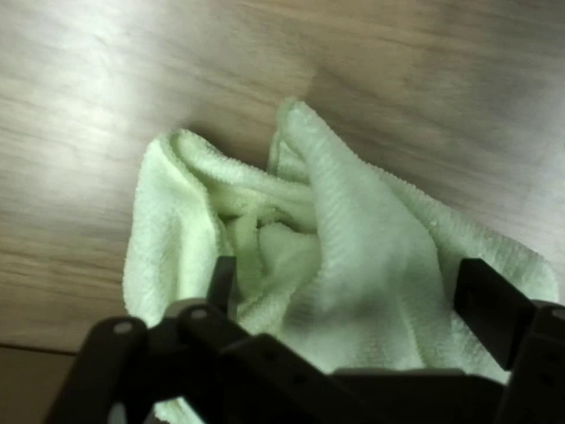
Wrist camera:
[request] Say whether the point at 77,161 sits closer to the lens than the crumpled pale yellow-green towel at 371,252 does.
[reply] No.
